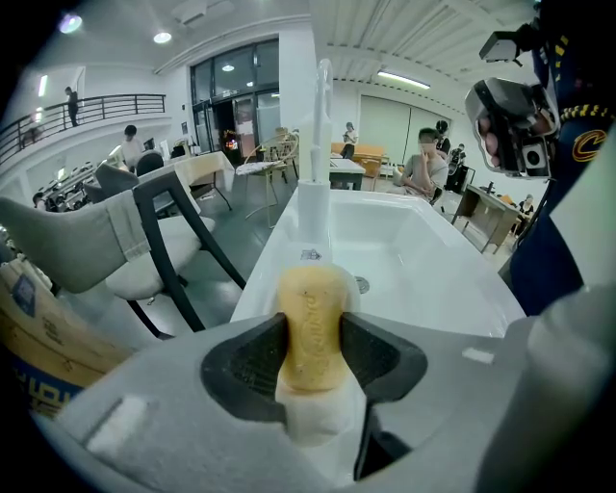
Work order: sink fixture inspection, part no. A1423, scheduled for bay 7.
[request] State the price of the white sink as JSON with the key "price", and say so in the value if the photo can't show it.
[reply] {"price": "can't tell from the photo"}
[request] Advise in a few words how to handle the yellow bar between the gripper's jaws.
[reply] Grip gently but firmly; it may slip.
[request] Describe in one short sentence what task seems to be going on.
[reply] A gripper is holding a yellow bar of soap at a white sink, perhaps to place it or pick it up.
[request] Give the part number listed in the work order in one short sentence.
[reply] The part number listed is A1423.
[request] What depth would a depth sensor at the camera report for the soap at 313,331?
[reply] 9.5cm from the camera.
